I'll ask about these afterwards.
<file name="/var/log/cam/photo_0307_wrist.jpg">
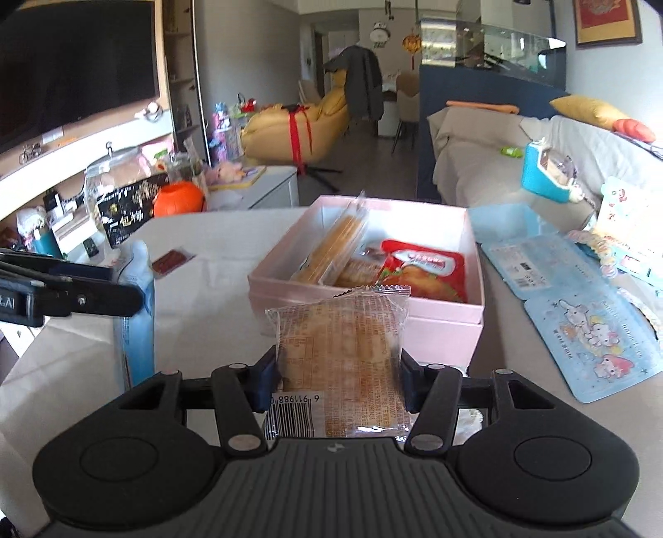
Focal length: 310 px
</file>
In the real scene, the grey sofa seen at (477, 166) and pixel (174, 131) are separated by 2.3 m, point to point.
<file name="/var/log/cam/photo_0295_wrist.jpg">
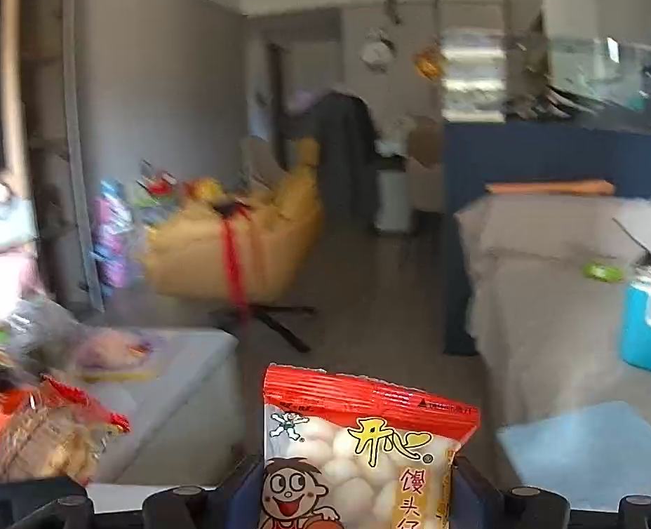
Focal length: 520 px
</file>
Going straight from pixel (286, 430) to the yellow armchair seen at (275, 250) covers 1.8 m.
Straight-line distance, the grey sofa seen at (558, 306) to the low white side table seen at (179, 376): 0.9 m.
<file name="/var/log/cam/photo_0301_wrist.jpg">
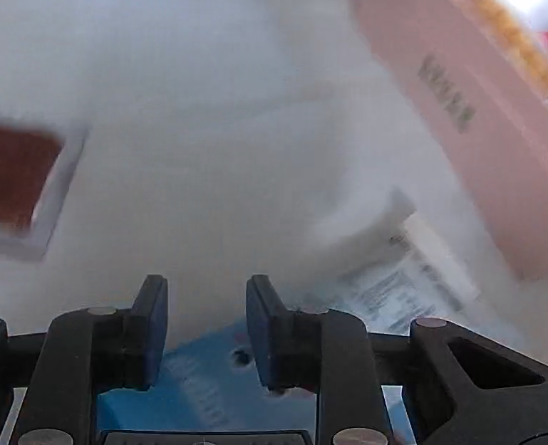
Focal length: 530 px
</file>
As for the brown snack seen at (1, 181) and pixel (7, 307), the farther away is the brown snack seen at (1, 181).
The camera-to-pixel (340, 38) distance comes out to 0.3 m.
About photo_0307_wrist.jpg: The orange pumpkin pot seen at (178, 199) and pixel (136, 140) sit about 1.8 m from each other.
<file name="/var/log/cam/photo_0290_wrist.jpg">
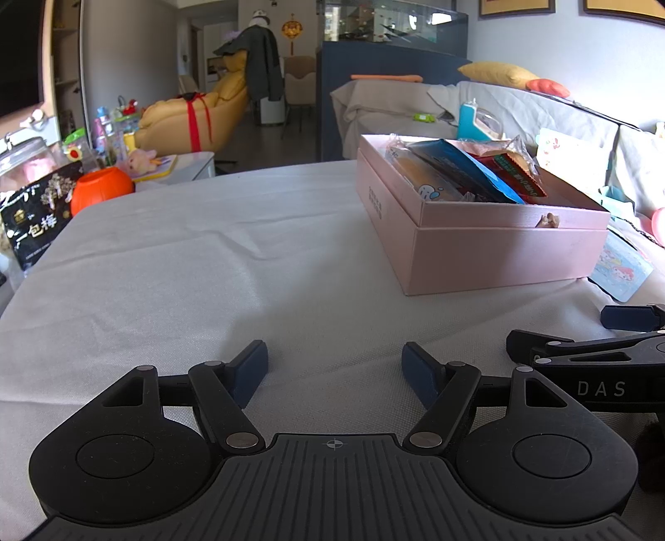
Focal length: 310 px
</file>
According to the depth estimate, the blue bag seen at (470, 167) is 0.2 m from the camera.
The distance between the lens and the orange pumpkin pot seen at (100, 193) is 0.5 m.
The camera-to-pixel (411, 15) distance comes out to 1.5 m.
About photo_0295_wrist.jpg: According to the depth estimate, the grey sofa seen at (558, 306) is 1.2 m from the camera.
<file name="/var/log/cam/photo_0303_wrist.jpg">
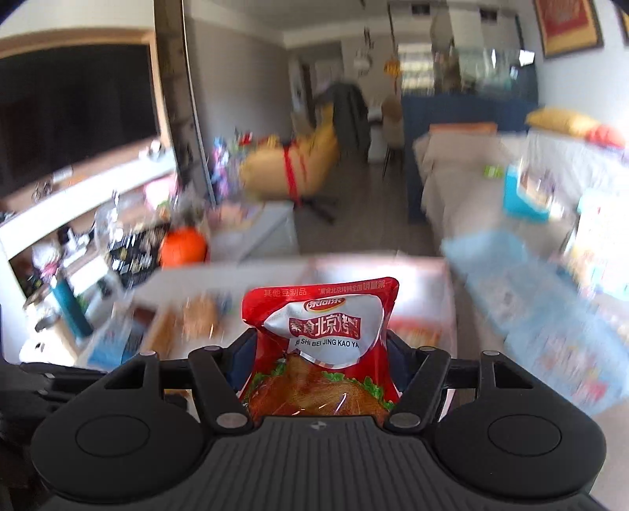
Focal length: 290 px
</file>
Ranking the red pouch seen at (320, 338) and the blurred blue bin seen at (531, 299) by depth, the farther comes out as the blurred blue bin.
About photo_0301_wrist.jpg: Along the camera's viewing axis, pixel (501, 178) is 0.2 m out.
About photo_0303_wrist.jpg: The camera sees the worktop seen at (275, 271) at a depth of 0.5 m.
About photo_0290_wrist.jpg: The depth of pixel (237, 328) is 0.2 m.
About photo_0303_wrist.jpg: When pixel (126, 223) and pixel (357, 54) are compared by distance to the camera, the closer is pixel (126, 223).
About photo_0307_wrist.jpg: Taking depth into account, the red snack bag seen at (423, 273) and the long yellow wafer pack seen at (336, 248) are 0.1 m apart.
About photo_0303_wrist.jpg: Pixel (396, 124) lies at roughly 2.7 m from the camera.
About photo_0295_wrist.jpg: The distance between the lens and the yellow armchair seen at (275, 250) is 1.9 m.
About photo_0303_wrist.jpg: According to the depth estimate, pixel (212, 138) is 3.0 m from the camera.
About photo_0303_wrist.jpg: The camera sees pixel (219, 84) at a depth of 2.9 m.
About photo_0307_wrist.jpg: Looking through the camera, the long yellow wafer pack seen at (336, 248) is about 0.3 m away.
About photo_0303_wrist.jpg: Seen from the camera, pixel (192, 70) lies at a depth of 2.5 m.
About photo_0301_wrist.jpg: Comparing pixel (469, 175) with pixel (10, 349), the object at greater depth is pixel (469, 175).
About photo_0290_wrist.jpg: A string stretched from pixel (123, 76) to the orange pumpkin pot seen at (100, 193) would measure 3.4 m.
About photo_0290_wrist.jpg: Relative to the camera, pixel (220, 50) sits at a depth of 1.5 m.
